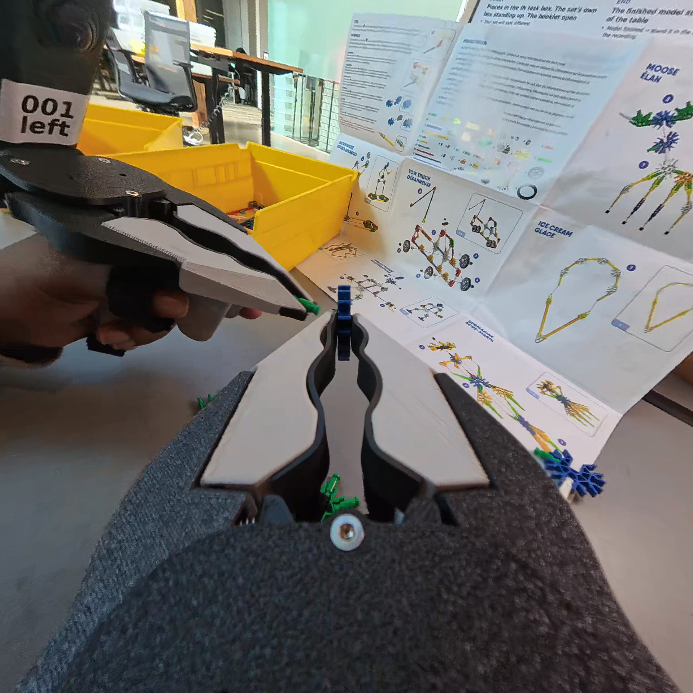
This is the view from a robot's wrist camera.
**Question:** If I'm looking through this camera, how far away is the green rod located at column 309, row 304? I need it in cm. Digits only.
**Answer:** 16.6

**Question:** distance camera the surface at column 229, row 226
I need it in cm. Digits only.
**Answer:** 18.4

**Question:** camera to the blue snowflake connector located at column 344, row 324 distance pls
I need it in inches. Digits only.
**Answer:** 5.5

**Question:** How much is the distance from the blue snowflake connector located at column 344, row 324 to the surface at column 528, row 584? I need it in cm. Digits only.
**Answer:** 11.0

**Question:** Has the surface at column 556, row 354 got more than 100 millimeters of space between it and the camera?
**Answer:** yes

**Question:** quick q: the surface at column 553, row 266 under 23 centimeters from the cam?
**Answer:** no

